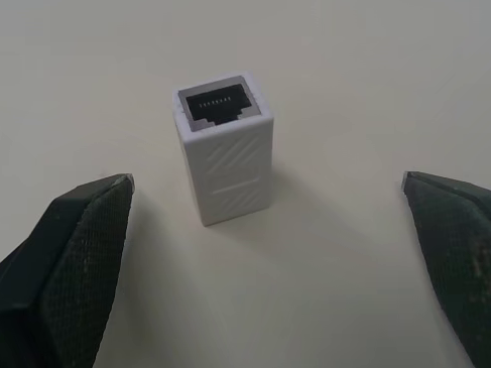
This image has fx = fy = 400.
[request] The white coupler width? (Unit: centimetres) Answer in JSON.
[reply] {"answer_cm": 2.0}
